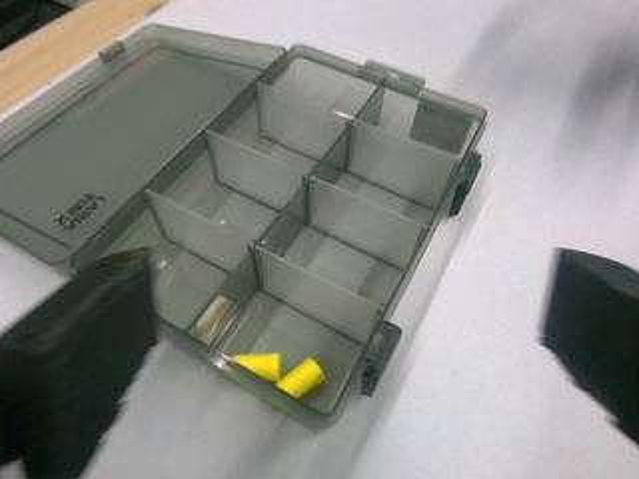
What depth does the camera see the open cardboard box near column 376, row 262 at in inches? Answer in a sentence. There isn't an open cardboard box in this view.
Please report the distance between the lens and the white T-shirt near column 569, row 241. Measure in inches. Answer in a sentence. I can't spot any white T-shirt.
